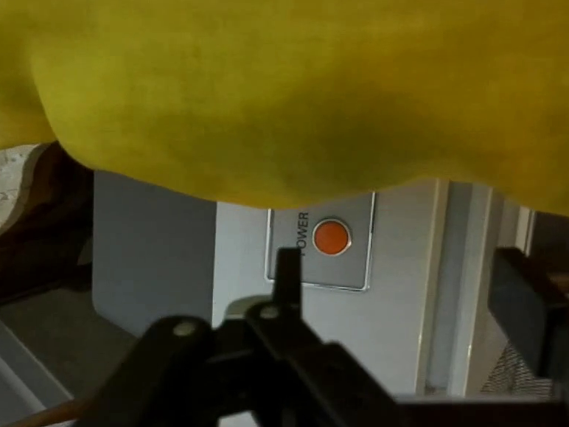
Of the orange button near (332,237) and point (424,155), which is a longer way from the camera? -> The orange button near (332,237).
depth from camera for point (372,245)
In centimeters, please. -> I'd say 24.2 cm.
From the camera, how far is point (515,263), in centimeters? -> It's 14.9 cm away.
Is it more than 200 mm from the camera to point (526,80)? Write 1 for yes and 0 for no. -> 0
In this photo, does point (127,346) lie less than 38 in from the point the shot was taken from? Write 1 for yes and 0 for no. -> 0
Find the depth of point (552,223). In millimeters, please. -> The depth is 987 mm.
